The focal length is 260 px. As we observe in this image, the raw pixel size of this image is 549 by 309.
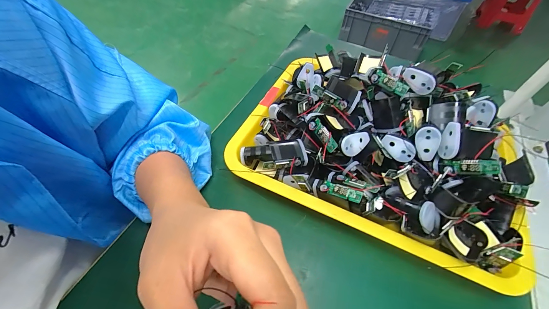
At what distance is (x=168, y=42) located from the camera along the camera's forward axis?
1.90 m

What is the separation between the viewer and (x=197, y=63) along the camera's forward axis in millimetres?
1838

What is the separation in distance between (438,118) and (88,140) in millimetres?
339

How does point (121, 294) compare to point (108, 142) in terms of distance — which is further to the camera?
point (108, 142)

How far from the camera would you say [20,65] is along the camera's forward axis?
168mm

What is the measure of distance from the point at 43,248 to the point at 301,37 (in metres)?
0.52

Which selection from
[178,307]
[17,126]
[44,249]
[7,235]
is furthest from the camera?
[44,249]

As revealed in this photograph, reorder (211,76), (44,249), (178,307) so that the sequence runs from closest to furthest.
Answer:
(178,307) → (44,249) → (211,76)

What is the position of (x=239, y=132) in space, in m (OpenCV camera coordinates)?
(-0.044, -0.029, 0.327)

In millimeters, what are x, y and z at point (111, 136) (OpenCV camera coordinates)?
(-159, -18, 250)

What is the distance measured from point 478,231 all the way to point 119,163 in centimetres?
35.9

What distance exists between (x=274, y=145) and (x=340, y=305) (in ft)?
0.57

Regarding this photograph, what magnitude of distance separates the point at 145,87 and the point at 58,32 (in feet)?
0.32

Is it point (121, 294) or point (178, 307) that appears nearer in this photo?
point (178, 307)

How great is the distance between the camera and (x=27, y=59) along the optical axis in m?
0.17

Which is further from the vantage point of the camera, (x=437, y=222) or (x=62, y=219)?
(x=437, y=222)

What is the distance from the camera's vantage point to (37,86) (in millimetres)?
180

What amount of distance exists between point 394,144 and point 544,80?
281 mm

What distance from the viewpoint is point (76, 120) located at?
209mm

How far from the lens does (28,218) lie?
18.3 cm

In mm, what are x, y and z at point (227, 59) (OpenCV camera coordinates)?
(-341, -682, 1842)

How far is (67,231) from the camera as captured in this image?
213 mm

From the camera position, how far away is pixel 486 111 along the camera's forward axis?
27.9 cm
